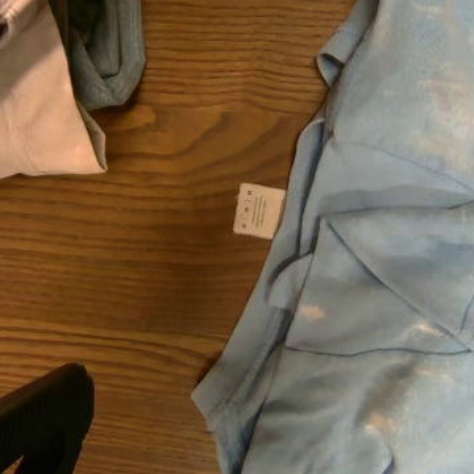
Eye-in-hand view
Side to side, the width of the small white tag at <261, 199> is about 0.9 inches.
